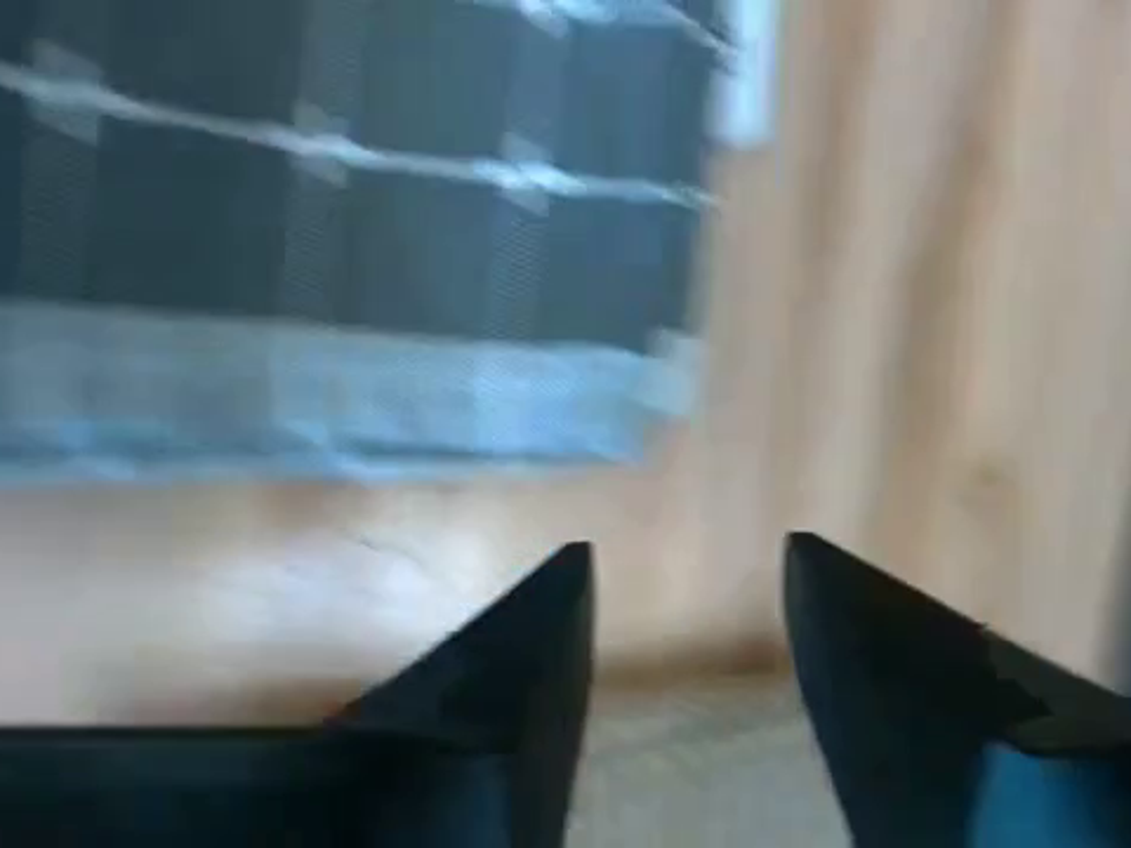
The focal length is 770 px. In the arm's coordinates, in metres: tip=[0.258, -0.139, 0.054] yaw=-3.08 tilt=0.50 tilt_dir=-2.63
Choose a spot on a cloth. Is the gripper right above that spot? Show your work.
Cloth: at (281, 232)
Going straight down, the gripper lands at: (544, 482)
Error right in the image ≈ -0.050 m
Error up in the image ≈ 0.051 m
Image right, in the arm's axes = (cos(yaw), sin(yaw)) = (cos(-3.08), sin(-3.08)) = (-0.998, -0.062)
Image up, in the arm's axes = (-sin(yaw), cos(yaw)) = (0.062, -0.998)
Move = error right × image right + error up × image up = -0.050 × (-0.998, -0.062) + 0.051 × (0.062, -0.998) = (0.053, -0.048) m
Goal = tip + move = (0.258, -0.139) + (0.053, -0.048) = (0.311, -0.187) m
Distance to move = √(0.053² + (-0.048)²) = 0.072 m
Lined up (within 0.02 m)? 0.072 ≥ 0.02, so no
